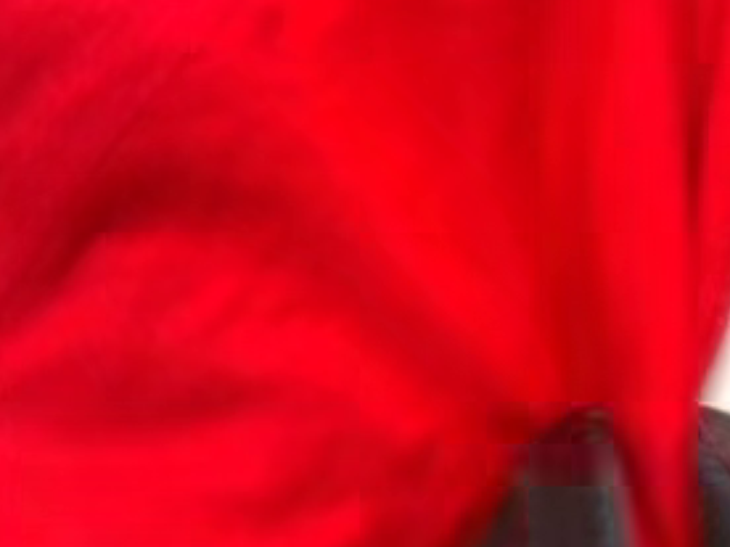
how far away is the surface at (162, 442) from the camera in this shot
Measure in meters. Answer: 0.095 m
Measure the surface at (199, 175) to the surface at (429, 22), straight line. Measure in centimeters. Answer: 2.7 cm
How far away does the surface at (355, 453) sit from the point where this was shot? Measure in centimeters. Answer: 9.3 cm
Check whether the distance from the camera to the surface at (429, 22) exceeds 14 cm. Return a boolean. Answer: false
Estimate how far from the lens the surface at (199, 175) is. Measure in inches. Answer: 3.8 in
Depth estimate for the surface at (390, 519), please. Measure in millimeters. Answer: 89 mm
